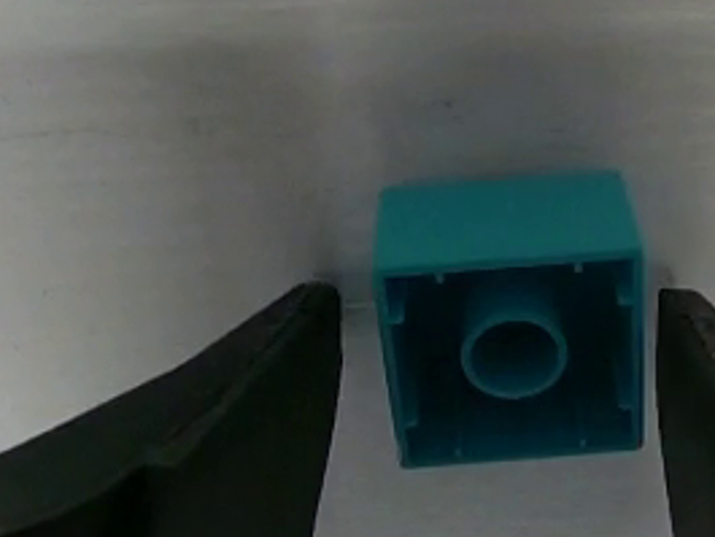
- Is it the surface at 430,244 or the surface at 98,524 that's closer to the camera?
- The surface at 98,524.
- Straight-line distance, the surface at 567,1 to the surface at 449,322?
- 4 centimetres.
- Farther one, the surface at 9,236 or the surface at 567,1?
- The surface at 9,236.
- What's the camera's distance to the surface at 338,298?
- 15 centimetres.
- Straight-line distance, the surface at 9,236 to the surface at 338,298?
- 5 centimetres.
